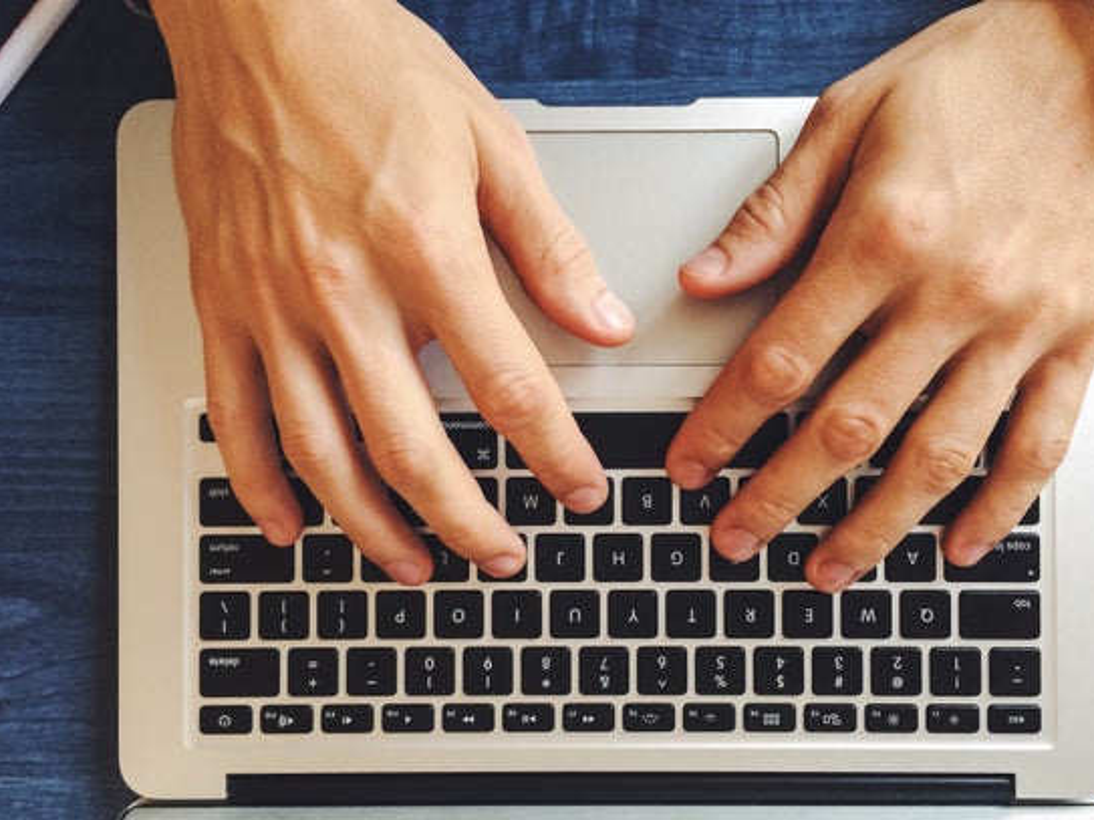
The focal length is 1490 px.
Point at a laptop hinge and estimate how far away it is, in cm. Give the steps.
Location: (621, 790)
Edges: (228, 790), (1008, 790)
Apparent size = 1008 - 228 = 780 px
Physical size: about 25.5 cm
Depth = focal length * physical size / apparent size = 1490 * 25.5 / 780 = 48.7 cm
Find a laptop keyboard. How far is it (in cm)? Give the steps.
Location: (613, 615)
Edges: (196, 609), (1042, 627)
Apparent size = sqrt((1042 - 196)^2 + (627 - 609)^2) = 846 px
Physical size: about 27.4 cm
Depth = focal length * physical size / apparent size = 1490 * 27.4 / 846 = 48.3 cm
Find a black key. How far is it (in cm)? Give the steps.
Location: (244, 561)
Edges: (200, 557), (295, 565)
Apparent size = sqrt((295 - 200)^2 + (565 - 557)^2) = 95 px
Physical size: about 3.1 cm
Depth = focal length * physical size / apparent size = 1490 * 3.1 / 95 = 48.6 cm
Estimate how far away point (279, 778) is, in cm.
48.8
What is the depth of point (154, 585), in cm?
48.4
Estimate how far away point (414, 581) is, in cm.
47.4
